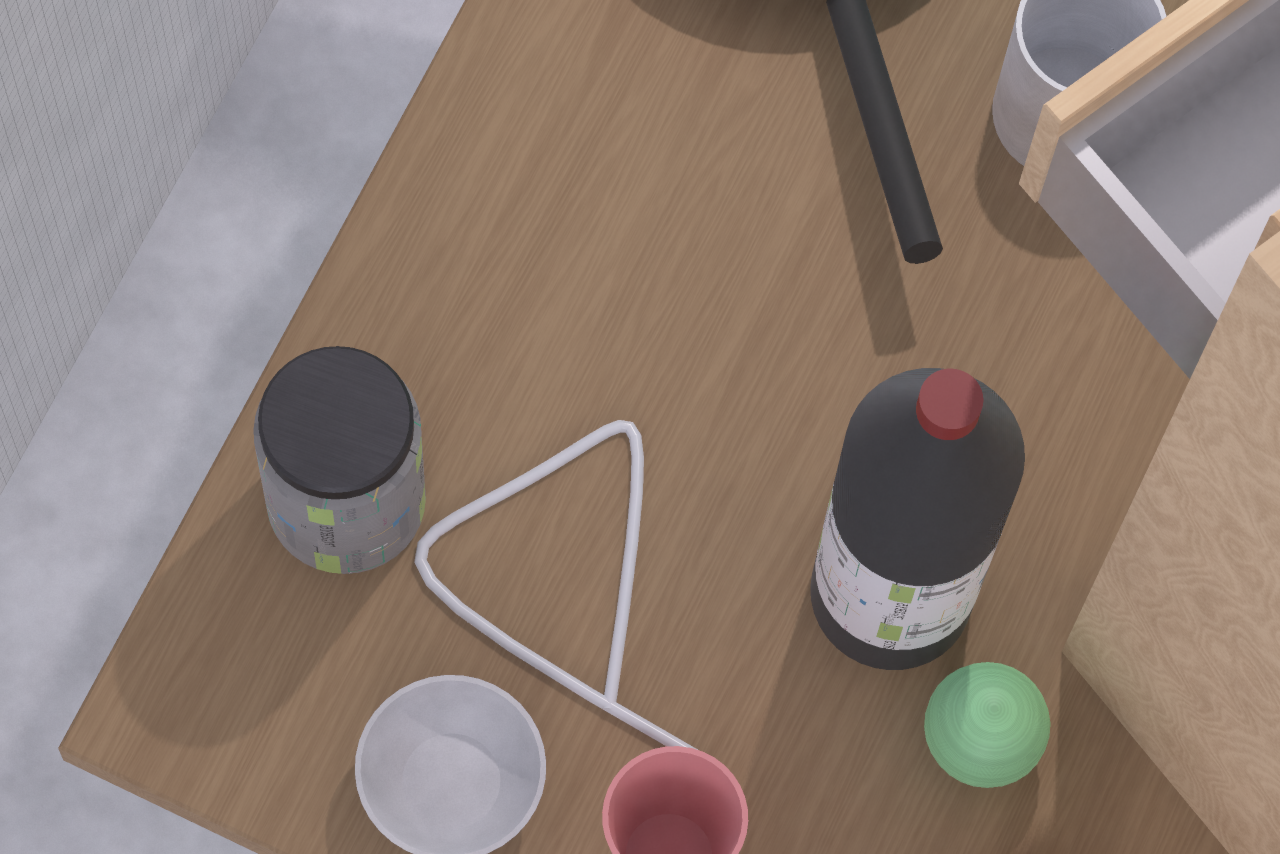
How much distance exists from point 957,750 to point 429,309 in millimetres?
386

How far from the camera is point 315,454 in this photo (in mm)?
2022

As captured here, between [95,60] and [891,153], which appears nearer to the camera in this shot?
[891,153]

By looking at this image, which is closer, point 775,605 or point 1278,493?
point 1278,493

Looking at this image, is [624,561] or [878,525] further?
[624,561]

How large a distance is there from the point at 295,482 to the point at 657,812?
0.871 feet

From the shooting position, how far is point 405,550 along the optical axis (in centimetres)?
215.0

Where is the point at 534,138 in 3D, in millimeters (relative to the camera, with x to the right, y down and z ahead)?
(-59, -161, 2231)

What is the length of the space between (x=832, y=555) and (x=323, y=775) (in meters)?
0.30

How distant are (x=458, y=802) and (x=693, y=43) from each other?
45.9 centimetres

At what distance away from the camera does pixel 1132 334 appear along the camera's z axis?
7.228 feet

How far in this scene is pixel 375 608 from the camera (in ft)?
7.02

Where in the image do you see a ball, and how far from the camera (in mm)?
(987, 725), 2060 mm

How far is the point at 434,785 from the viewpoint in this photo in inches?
82.81

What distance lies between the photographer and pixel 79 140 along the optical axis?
108.08 inches

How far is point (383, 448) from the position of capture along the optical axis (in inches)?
79.69

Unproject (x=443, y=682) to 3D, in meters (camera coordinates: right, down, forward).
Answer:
(-0.103, 0.134, 2.093)

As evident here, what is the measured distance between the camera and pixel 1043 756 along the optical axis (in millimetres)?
2123
